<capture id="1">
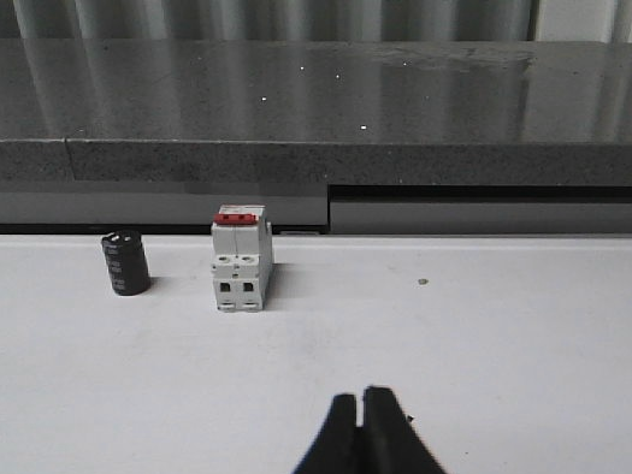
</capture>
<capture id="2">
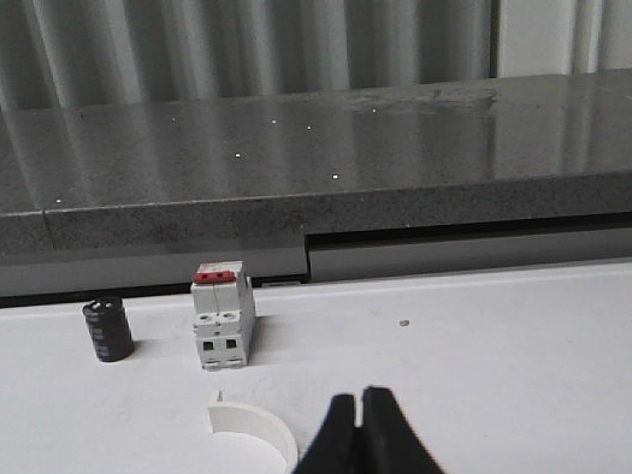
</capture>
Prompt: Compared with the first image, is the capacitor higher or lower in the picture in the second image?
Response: lower

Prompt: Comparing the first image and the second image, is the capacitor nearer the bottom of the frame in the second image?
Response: yes

